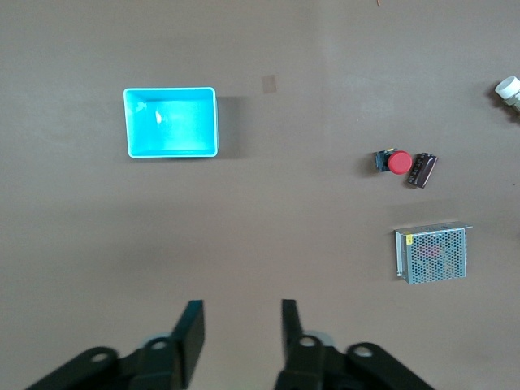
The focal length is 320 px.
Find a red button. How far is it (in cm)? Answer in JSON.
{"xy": [400, 162], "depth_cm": 50.7}
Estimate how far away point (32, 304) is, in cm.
62.1
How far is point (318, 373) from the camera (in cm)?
9.4
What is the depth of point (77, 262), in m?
0.61
